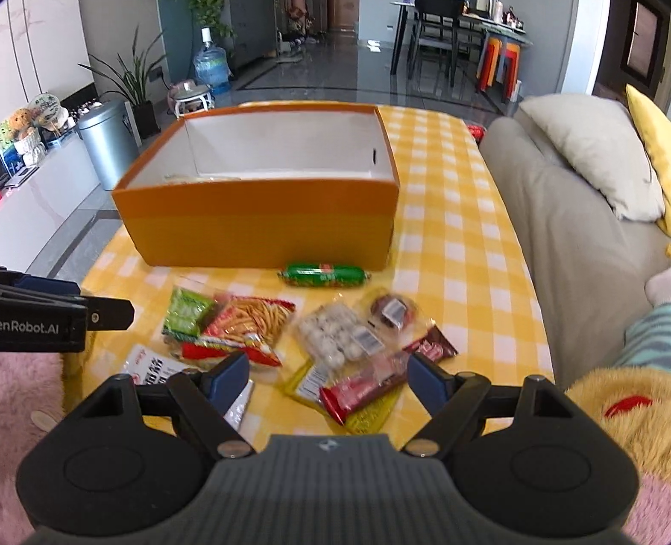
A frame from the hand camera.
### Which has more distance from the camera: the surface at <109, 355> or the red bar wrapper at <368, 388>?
The surface at <109, 355>.

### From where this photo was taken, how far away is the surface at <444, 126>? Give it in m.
Roughly 0.65 metres.

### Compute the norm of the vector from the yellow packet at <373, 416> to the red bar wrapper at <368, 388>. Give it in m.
Roughly 0.03 metres.

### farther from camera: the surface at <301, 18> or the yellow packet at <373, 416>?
The surface at <301, 18>.

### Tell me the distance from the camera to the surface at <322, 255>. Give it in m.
Roughly 0.33 metres.

